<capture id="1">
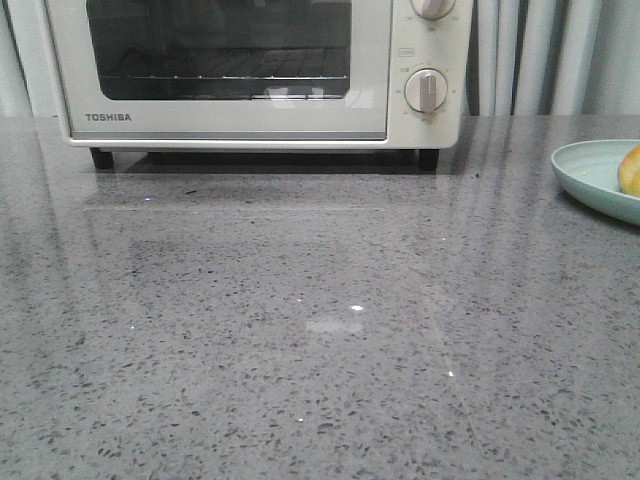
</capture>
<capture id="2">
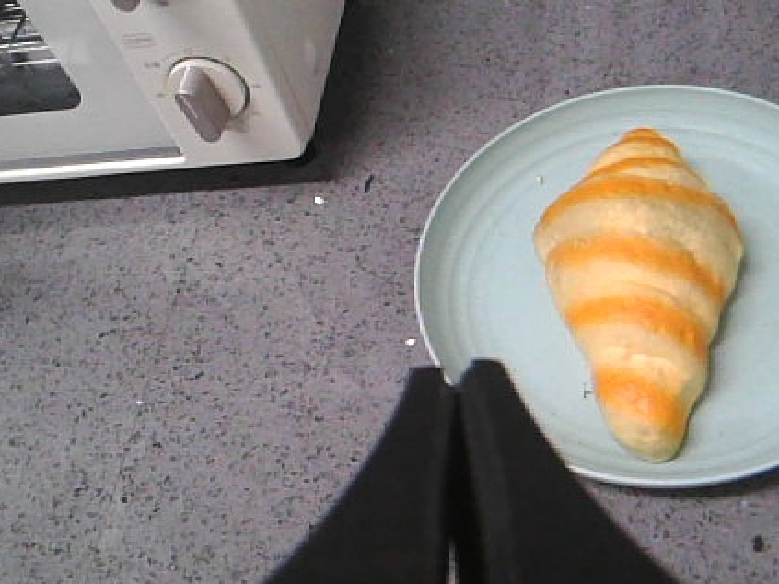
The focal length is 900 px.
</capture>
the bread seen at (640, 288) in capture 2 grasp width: 0.08 metres
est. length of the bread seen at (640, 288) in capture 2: 0.11 metres
